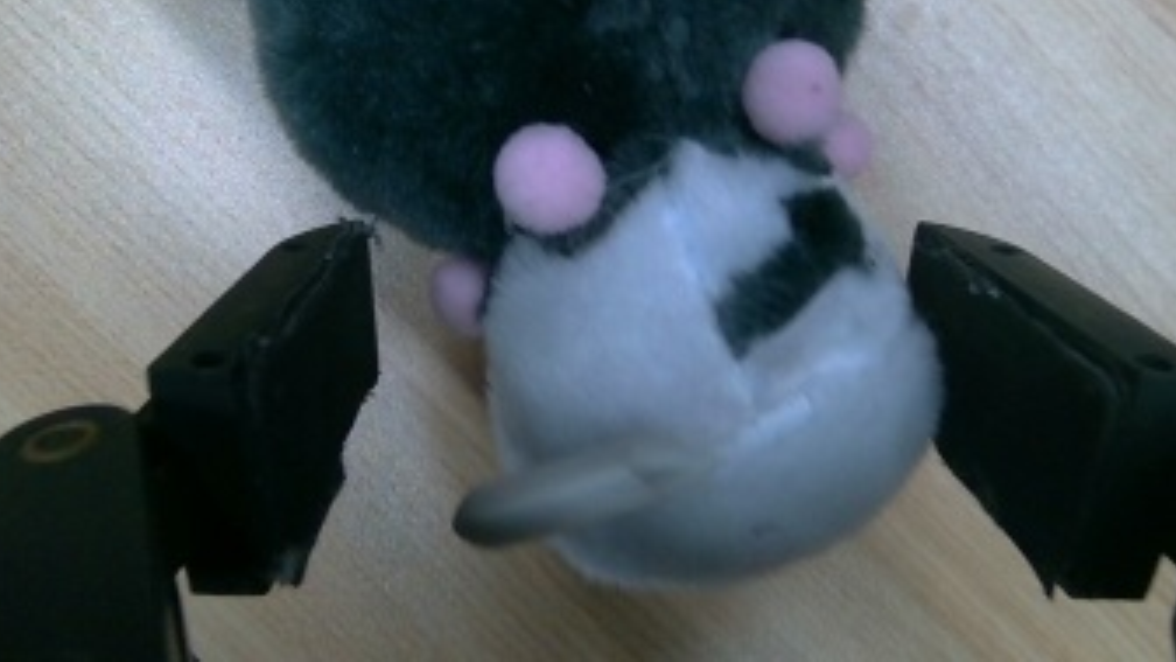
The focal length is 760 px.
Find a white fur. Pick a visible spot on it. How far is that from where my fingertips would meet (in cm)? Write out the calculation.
Where the fingertips would meet: pixel (632, 285), depth ≈ 11.2 cm
White fur: pixel (617, 373), depth ≈ 7.0 cm
Ahead = object depth - fingertip depth = 7.0 - 11.2 = -4.2 cm
Right of the fingertips ≈ -0.5 cm
Down from the fingertips ≈ 0.6 cm
Straight-line distance = sqrt(ahead^2 + right^2 + down^2) = sqrt((-4.2)^2 + (-0.5)^2 + 0.6^2) = 4.3 cm
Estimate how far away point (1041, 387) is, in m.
0.070
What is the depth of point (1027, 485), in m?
0.073
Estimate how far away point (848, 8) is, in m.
0.082
